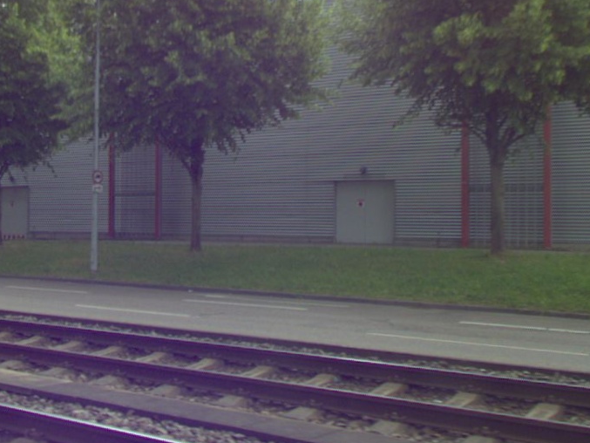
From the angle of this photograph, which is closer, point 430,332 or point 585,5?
point 430,332

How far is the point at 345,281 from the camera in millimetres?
21775

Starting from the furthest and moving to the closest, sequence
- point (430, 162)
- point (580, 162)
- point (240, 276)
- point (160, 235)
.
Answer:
point (160, 235) > point (430, 162) > point (580, 162) > point (240, 276)

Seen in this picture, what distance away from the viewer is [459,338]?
42.0 feet

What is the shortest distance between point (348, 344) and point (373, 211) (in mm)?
21282

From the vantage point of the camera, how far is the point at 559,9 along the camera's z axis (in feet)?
72.1

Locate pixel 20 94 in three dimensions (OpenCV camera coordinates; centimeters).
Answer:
(-983, -444, 3007)

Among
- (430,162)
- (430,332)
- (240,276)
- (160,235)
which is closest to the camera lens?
(430,332)

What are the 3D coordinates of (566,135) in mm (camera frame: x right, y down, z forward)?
(8285, -2639, 29311)

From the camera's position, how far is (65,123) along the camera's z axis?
29.9 m

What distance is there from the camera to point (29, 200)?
40008 millimetres

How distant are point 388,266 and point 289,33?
7871 mm

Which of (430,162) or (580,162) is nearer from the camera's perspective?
(580,162)

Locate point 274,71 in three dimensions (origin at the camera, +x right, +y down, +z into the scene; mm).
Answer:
(-676, -4480, 27080)

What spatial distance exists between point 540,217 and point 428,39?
34.2ft

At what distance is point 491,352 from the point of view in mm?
11101

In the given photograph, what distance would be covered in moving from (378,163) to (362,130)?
1.35m

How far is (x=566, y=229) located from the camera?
1155 inches

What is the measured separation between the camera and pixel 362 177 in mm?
32332

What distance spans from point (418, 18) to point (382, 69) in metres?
1.77

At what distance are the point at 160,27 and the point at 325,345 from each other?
16.1 m

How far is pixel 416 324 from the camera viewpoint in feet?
47.9

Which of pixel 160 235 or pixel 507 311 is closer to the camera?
pixel 507 311
